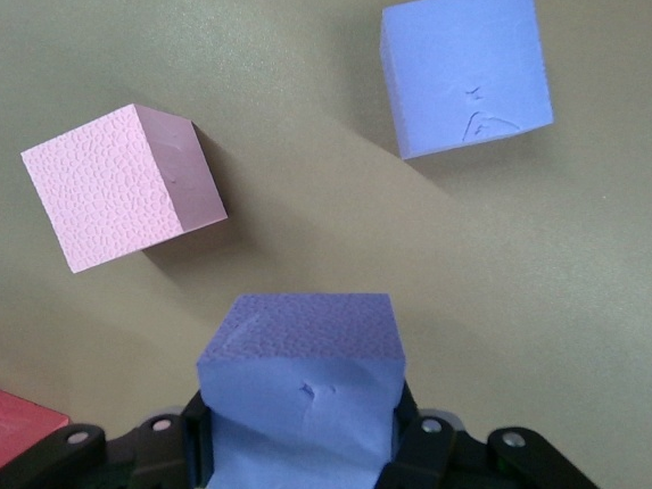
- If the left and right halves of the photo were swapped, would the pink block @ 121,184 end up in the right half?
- yes
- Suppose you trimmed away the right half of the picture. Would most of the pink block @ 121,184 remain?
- yes
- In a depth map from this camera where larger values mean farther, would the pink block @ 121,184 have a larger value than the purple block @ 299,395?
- yes
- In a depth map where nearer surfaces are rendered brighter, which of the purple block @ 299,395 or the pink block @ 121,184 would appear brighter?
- the purple block
